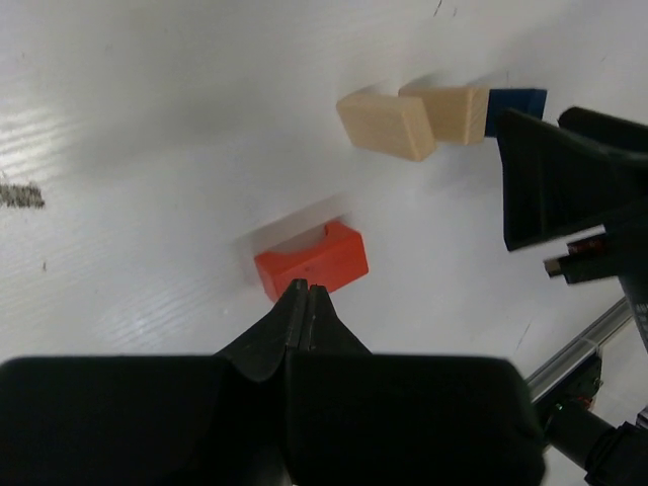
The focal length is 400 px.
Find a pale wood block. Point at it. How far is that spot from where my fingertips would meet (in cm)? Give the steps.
Where the fingertips would meet: pixel (307, 291), depth ≈ 14.9 cm
Pale wood block: pixel (383, 124), depth ≈ 20.6 cm
Forward = object depth − fingertip depth = 20.6 − 14.9 = 5.7 cm
Right of the fingertips ≈ 3.7 cm
Down from the fingertips ≈ -8.0 cm
Distance = √(forward² + right² + down²) = √(5.7² + 3.7² + (-8.0)²) = 10.5 cm
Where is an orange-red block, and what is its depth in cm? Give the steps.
Pixel: (336, 260)
Edges: (264, 287), (363, 242)
Span in pixels = √((363 − 264)² + (287 − 242)²) = 109 px
Actual span ≈ 6.4 cm
Depth = focal length × actual span ÷ span in pixels = 400 × 6.4 ÷ 109 = 23.5 cm
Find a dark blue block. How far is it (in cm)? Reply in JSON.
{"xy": [528, 101], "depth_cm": 23.2}
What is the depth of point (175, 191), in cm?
20.5
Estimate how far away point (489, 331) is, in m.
0.389
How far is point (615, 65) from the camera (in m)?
0.355
